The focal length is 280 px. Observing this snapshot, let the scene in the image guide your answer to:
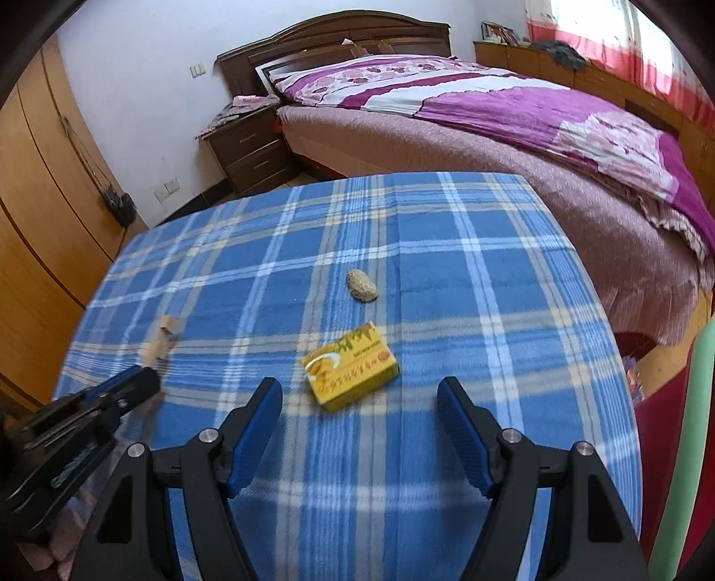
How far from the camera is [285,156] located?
142.3 centimetres

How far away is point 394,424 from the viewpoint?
0.395 ft

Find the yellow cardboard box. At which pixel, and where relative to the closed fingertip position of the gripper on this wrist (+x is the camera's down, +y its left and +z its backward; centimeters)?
(351, 367), offset (-1.0, 0.4, 0.4)

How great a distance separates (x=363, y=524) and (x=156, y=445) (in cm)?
14.1

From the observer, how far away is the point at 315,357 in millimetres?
131

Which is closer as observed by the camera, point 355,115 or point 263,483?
point 263,483

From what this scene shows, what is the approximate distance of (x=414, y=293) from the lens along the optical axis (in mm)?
163

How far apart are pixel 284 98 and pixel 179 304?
167.4 centimetres

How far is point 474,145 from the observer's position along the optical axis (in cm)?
51.9

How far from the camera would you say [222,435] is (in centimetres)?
7.6

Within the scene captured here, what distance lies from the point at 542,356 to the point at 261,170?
1676 millimetres

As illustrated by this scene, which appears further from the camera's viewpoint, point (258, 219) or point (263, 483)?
point (258, 219)

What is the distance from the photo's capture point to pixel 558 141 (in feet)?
1.25

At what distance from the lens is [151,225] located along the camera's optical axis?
143.9cm

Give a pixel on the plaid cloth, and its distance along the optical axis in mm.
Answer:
(469, 277), 163 mm

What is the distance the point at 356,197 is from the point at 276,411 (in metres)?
0.20

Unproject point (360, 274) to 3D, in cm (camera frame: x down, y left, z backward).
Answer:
(-2.3, -0.1, -17.3)

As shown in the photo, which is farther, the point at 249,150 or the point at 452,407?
the point at 249,150

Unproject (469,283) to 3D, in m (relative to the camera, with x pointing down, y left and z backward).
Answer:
(-0.017, -0.069, -0.160)
